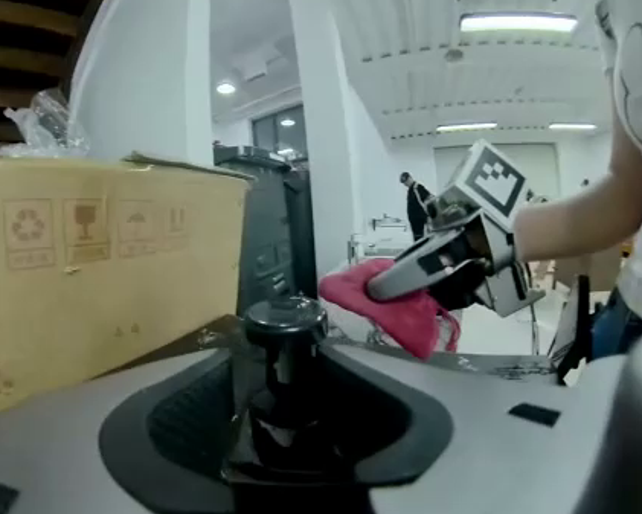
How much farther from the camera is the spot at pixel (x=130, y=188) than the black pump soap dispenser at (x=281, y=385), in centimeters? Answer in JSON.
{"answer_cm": 10.9}
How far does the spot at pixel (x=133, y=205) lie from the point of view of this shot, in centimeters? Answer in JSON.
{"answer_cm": 20.9}
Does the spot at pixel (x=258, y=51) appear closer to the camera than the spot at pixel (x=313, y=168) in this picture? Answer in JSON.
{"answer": false}
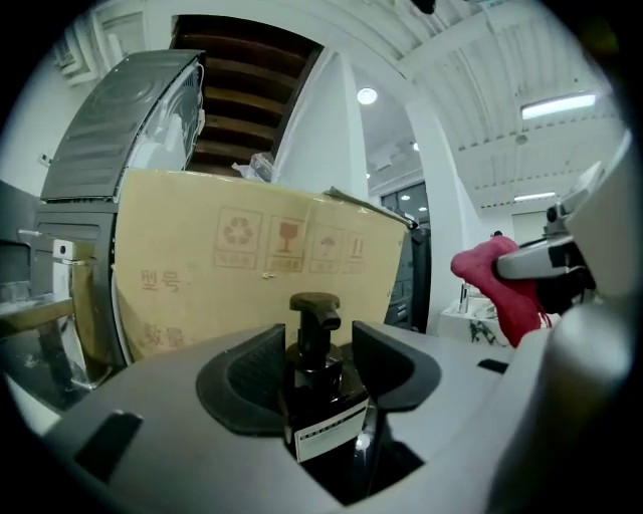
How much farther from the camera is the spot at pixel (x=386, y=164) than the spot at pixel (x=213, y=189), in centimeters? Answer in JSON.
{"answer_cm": 371.2}
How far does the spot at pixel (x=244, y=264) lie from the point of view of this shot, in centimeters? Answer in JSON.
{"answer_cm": 17.0}
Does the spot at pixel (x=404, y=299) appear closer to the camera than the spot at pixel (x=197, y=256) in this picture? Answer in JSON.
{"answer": false}
